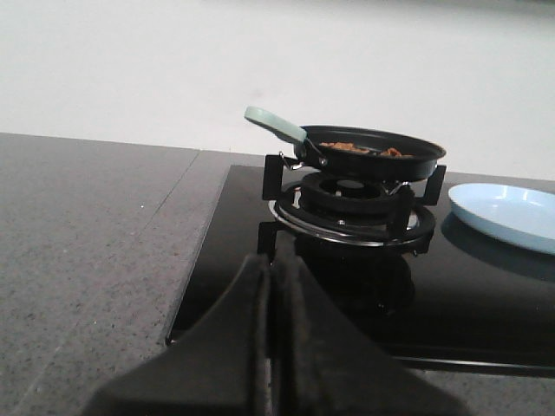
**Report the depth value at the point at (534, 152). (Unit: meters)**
0.75m

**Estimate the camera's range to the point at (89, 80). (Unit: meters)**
0.71m

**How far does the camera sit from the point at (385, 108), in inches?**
29in

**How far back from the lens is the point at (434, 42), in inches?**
27in

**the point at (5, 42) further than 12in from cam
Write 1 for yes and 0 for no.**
1

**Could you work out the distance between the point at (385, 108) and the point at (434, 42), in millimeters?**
127mm

